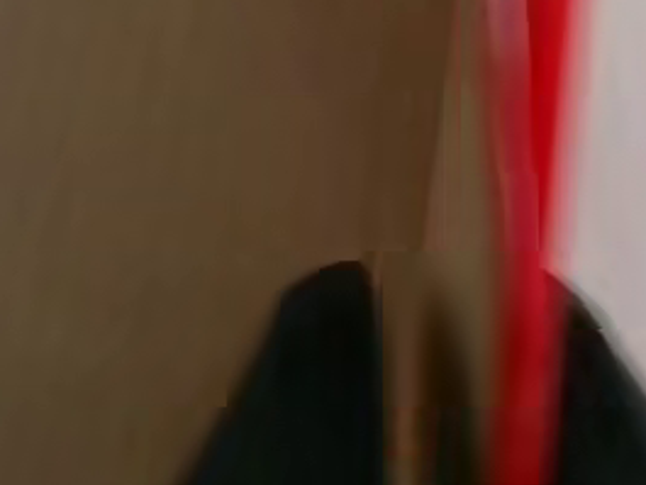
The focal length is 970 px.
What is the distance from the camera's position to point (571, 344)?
0.069 metres

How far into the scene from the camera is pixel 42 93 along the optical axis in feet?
0.462

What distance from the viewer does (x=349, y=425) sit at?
65mm

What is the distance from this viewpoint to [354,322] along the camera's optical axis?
75 millimetres

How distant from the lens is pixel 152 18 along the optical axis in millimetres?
147

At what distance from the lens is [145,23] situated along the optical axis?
0.147 m

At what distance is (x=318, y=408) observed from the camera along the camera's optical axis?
0.066 m

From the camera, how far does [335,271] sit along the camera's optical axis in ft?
0.276

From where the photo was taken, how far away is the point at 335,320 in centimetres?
7.5

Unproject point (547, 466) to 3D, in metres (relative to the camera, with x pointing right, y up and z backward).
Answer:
(0.015, -0.015, -0.064)
